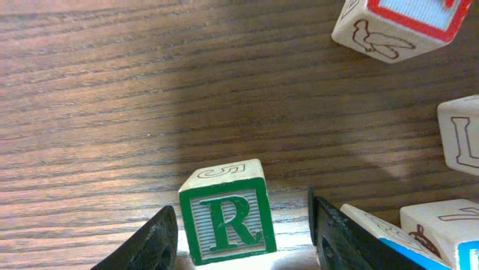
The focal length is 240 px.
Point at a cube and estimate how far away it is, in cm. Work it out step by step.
Location: (223, 194)
Opposite edges: (183, 219), (269, 204)
Size in pixels = √((269 − 183)² + (219 − 204)²) = 87 px
Actual size ≈ 3.0 cm
Depth = focal length × actual size ÷ size in pixels = 240 × 3.0 ÷ 87 = 8.3 cm
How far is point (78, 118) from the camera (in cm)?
11.2
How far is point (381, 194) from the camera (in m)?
0.111
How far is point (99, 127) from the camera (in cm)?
11.2
